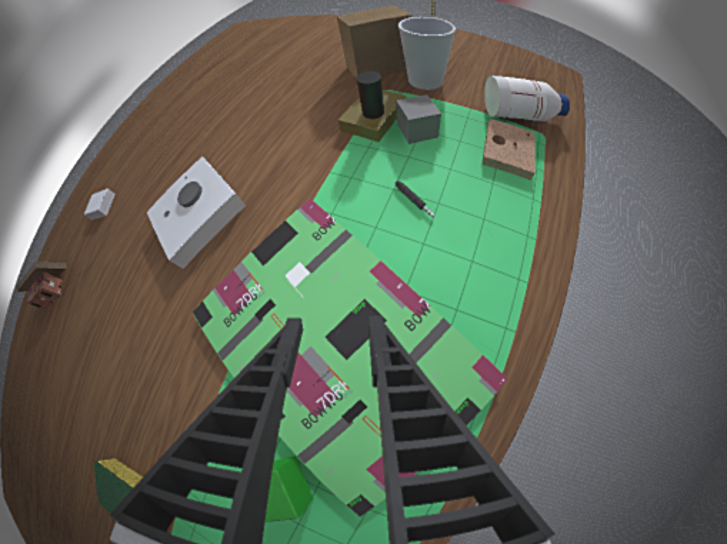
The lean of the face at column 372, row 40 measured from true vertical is 0 deg.
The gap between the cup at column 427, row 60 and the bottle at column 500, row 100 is 56 mm.
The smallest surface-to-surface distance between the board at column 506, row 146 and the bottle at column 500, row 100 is 7 mm.
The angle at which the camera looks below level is 69 deg.
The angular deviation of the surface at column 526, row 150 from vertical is 90 deg.
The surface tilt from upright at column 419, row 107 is 90 deg.
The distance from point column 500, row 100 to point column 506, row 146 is 57 mm.
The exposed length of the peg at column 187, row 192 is 7 mm.
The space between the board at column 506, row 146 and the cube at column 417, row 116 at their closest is 53 mm.
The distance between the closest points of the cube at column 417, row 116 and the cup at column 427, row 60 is 61 mm.
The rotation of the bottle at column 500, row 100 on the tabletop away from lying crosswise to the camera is 1 deg.
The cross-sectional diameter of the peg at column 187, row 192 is 31 mm.
